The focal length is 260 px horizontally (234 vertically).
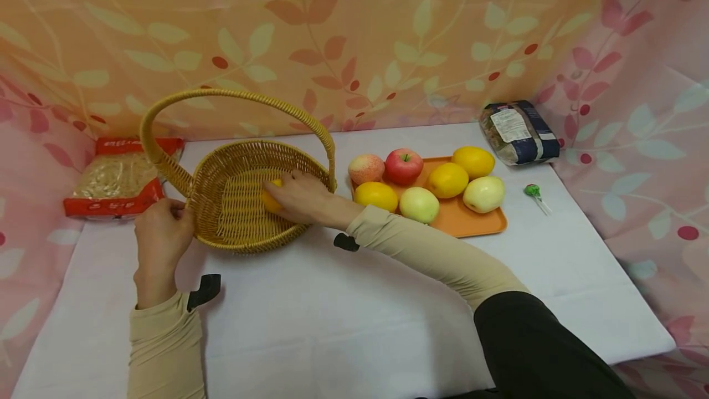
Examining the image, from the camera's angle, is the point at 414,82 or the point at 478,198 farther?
the point at 414,82

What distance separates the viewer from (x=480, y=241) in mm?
511

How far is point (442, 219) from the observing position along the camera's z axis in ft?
1.77

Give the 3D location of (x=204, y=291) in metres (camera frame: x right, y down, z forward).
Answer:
(-0.220, 0.148, 0.377)

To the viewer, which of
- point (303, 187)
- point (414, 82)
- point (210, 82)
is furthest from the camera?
point (414, 82)

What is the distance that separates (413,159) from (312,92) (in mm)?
266

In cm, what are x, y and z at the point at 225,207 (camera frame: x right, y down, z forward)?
(-26.1, 1.9, 51.9)

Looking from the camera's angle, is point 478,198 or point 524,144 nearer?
point 478,198

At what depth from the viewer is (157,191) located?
49.1 cm

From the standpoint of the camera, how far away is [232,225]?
19.64 inches

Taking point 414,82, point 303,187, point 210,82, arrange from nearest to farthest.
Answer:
point 303,187
point 210,82
point 414,82

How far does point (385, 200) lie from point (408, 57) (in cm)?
31.5

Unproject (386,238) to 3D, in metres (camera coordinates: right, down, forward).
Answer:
(0.040, 0.056, 0.334)

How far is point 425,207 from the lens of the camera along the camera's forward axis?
469 mm

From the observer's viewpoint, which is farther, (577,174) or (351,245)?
(577,174)

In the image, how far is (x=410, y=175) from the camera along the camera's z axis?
532mm

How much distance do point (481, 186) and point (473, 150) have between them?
101 millimetres

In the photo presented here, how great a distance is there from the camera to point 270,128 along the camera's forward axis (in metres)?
0.62

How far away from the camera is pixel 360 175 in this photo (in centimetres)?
51.1

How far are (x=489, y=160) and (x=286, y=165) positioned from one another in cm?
43.3

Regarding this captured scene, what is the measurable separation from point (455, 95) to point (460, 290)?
1.704ft

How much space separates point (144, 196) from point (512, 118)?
2.699 feet

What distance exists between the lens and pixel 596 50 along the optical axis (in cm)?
51.7
